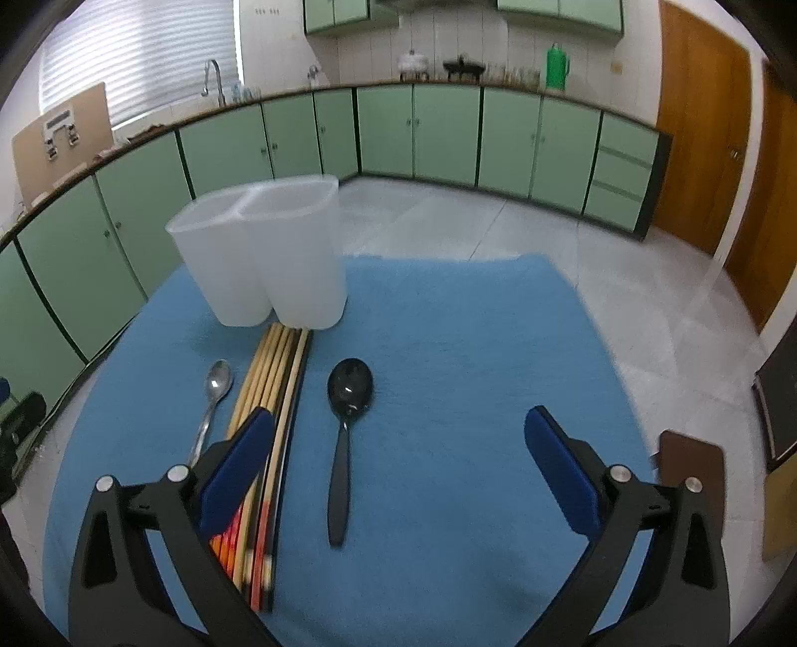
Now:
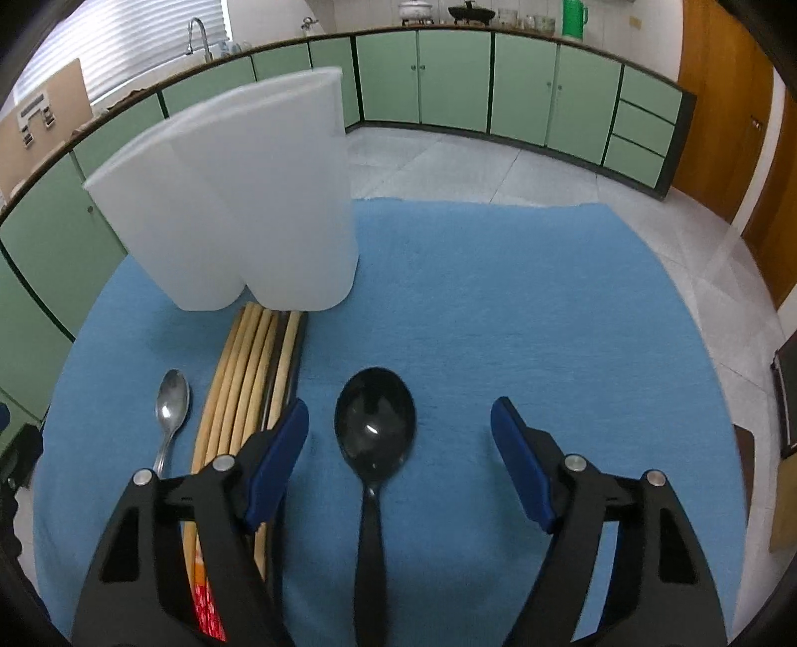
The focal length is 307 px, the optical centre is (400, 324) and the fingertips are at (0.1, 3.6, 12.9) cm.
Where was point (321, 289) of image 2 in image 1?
[320, 315]
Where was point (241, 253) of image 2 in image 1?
[274, 289]
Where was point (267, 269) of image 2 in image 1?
[286, 300]
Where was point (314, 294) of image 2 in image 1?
[316, 319]
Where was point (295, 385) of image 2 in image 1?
[303, 376]
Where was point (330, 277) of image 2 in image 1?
[326, 308]
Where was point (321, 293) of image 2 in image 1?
[321, 318]
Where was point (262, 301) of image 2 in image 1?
[282, 321]
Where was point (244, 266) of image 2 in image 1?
[274, 297]
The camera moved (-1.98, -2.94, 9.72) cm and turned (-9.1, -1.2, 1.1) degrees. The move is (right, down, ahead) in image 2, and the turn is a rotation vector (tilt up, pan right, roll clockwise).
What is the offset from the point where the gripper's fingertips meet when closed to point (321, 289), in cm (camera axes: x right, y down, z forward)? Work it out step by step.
Same point in image 1: (320, 315)
Lens distortion: small
Without the rotation = (320, 315) rotated by (9.1, 1.2, -1.1) degrees = (325, 267)
Shift in y = 267 − 289 = -22 px
Pixels from centre = 267 − 324 = -57 px
Depth = (focal length × move down − pixels from centre × move ahead) ÷ shift = (307 × (-2.94) − (-57) × 9.72) ÷ (-22) = (-902.58 − (-554.04)) ÷ (-22) = -348.54 ÷ (-22) = 15.8 cm
Right of the camera = (x − centre x) × depth ÷ focal length = (321 − 400) × 15.8 ÷ 307 = -4.1 cm
Down from the camera = (y − centre y) × depth ÷ focal length = (289 − 324) × 15.8 ÷ 307 = -1.8 cm
From the fingertips = (right, down, depth) − fingertips = (-4.1, -1.8, 15.8) − (0.1, 3.6, 12.9) = (-4.2, -5.4, 2.9) cm
If I closed now, would that point be between the fingertips? no
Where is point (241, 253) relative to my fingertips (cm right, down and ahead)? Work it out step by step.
Same point in image 1: (274, 289)
Lens distortion: too large to triangulate
Depth by eye ≈ 14.5 cm
Right of the camera ≈ -8.5 cm
Down from the camera ≈ -3.8 cm
From the fingertips = (right, down, depth) − fingertips = (-8.5, -3.8, 14.5) − (0.1, 3.6, 12.9) = (-8.6, -7.4, 1.6) cm
If I closed now, would that point be between the fingertips? no
